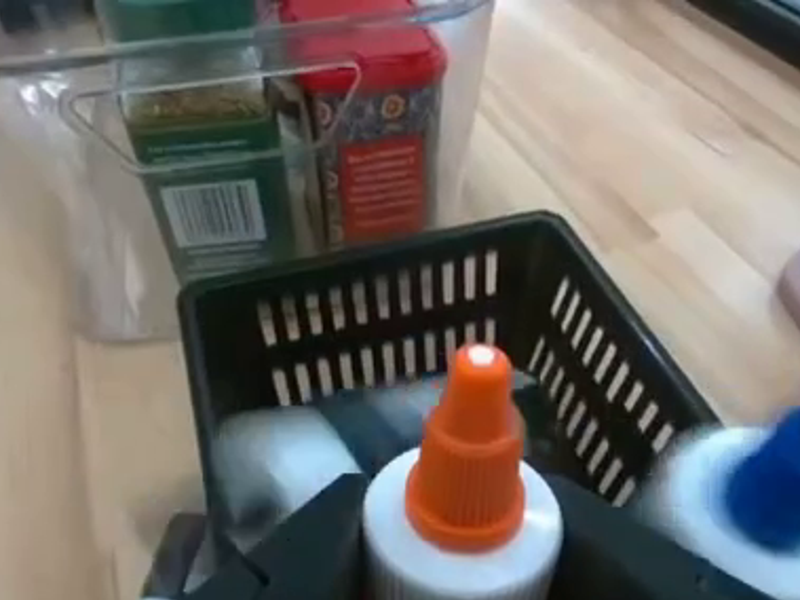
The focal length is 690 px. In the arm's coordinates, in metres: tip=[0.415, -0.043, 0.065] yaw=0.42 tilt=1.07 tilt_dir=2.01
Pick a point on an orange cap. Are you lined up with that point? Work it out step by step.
Orange cap: at (467, 476)
Where the gripper would land if lowered vertically: (465, 500)
Error right in the image ≈ -0.002 m
Error up in the image ≈ -0.012 m (measured in the arm's xy plane; from this camera angle, the point appears above the landing spot)
Image right, in the arm's axes = (cos(yaw), sin(yaw)) = (cos(0.42), sin(0.42)) = (0.913, 0.408)
Image up, in the arm's axes = (-sin(yaw), cos(yaw)) = (-0.408, 0.913)
Move = error right × image right + error up × image up = -0.002 × (0.913, 0.408) + (-0.012) × (-0.408, 0.913) = (0.003, -0.012) m
New position = tip + move = (0.415, -0.043) + (0.003, -0.012) = (0.418, -0.055) m
Distance to move = √(0.003² + (-0.012)²) = 0.012 m
Lined up (within 0.02 m)? 0.012 < 0.02, so yes
